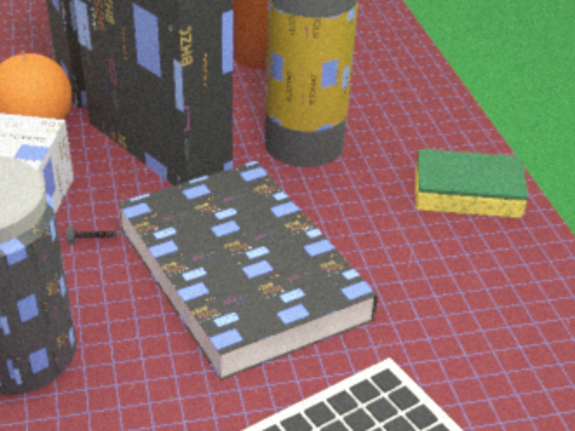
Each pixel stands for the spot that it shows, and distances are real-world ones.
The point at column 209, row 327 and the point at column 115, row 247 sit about 0.148 meters from each other.
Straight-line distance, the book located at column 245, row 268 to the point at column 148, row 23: 0.215 meters.
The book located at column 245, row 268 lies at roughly 0.706 meters from the camera.
